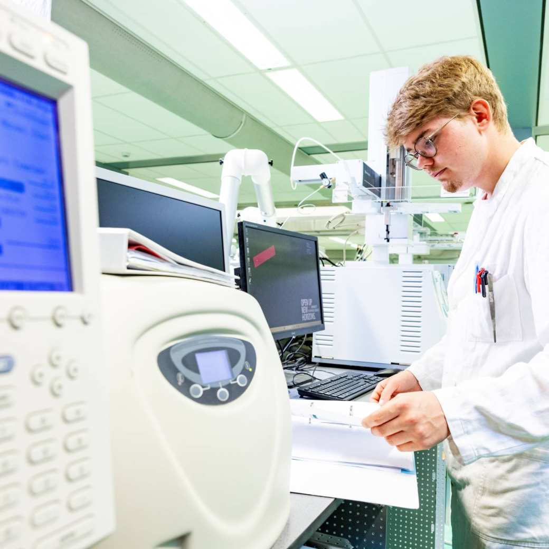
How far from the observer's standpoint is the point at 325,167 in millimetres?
1731

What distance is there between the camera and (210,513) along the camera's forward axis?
17.9 inches

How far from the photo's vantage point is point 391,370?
175 centimetres

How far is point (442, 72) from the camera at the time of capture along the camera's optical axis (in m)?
1.06

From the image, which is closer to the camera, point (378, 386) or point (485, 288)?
point (485, 288)

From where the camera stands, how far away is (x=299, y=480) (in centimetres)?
76

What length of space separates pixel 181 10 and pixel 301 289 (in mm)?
2254

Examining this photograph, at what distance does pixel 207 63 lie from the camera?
3.71 meters

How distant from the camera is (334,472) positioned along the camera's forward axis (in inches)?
31.7

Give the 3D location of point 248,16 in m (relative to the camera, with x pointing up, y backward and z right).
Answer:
(1.62, -3.07, -0.16)

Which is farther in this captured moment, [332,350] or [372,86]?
[372,86]

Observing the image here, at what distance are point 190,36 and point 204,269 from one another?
3163 millimetres

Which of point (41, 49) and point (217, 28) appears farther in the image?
point (217, 28)

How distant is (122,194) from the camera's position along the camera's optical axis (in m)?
1.08

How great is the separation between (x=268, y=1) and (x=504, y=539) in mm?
2947

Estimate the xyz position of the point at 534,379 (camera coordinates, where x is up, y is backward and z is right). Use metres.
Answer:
(-0.16, -0.77, 0.41)

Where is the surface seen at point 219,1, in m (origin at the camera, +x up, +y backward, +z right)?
(1.64, -2.94, -0.33)

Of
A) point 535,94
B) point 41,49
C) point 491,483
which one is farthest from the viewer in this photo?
point 535,94

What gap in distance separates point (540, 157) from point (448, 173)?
0.62 feet

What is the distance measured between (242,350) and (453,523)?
2.94 ft

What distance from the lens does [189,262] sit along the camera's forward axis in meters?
0.62

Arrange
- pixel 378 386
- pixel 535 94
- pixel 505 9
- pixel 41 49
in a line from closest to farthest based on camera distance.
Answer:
pixel 41 49
pixel 378 386
pixel 505 9
pixel 535 94

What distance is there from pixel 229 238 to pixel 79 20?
7.05ft
